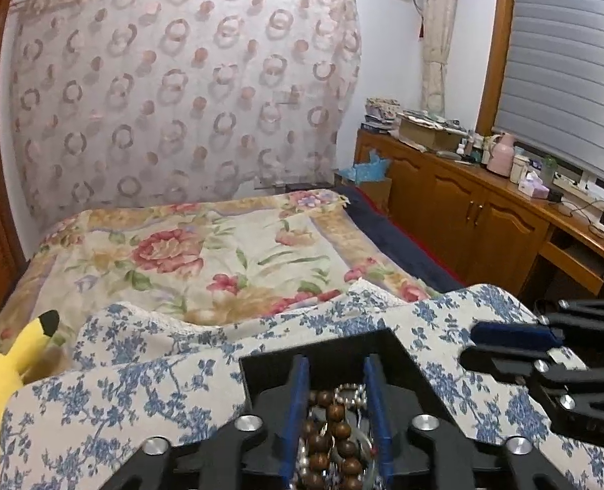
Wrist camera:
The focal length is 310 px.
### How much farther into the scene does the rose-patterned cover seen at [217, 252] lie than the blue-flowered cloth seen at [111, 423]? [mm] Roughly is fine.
My estimate is 788 mm.

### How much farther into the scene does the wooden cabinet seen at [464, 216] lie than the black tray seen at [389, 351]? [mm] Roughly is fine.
My estimate is 1172 mm.

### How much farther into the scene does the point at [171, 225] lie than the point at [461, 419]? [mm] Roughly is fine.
My estimate is 909 mm.

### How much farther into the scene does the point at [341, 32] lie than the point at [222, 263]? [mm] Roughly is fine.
My estimate is 809 mm.

